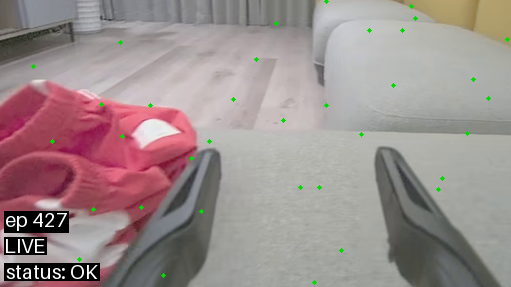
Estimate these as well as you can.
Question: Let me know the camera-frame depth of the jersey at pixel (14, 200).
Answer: 21.6 centimetres

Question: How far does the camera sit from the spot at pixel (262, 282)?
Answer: 25.2 centimetres

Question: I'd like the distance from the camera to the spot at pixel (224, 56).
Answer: 249.5 centimetres

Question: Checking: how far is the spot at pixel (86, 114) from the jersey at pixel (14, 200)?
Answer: 5.9 centimetres

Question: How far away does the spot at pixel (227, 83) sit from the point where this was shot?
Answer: 196.4 centimetres

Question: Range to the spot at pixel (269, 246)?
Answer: 27.9 centimetres

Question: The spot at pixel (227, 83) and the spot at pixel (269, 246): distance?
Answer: 173.2 centimetres

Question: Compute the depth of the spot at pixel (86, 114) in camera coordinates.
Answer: 24.0 centimetres

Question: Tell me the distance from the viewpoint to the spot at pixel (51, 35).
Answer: 305.0 centimetres

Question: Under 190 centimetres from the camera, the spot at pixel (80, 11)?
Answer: no

